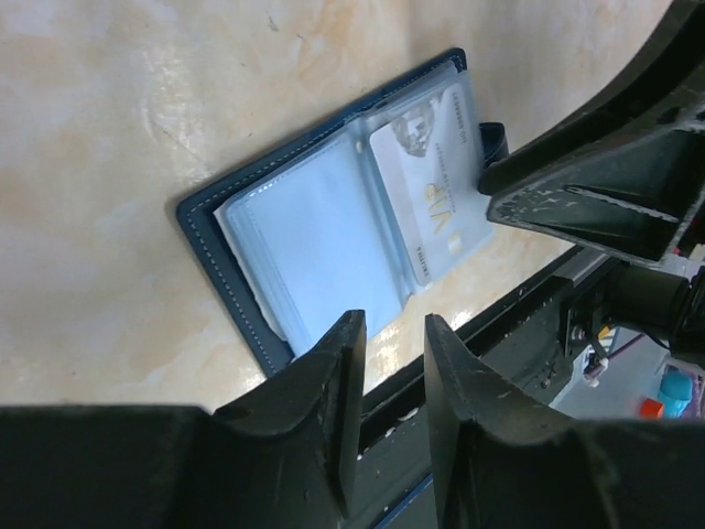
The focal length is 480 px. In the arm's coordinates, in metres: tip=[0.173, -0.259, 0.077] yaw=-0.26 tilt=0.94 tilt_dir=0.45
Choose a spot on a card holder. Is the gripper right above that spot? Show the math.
Card holder: at (294, 230)
Going straight down, the gripper lands at: (289, 283)
Offset right in the picture ~ 0.004 m
Offset up in the picture ~ 0.021 m
Picture right, in the arm's axes = (cos(yaw), sin(yaw)) = (cos(-0.26), sin(-0.26)) = (0.966, -0.257)
Picture up, in the arm's axes = (-sin(yaw), cos(yaw)) = (0.257, 0.966)
Move = offset right * picture right + offset up * picture up = 0.004 * (0.966, -0.257) + 0.021 * (0.257, 0.966) = (0.009, 0.019) m
New position = tip + move = (0.173, -0.259) + (0.009, 0.019) = (0.182, -0.240) m
Length of the move = sqrt(0.009**2 + 0.019**2) = 0.021 m
Lined up (within 0.02 m)? 0.021 >= 0.02, so no
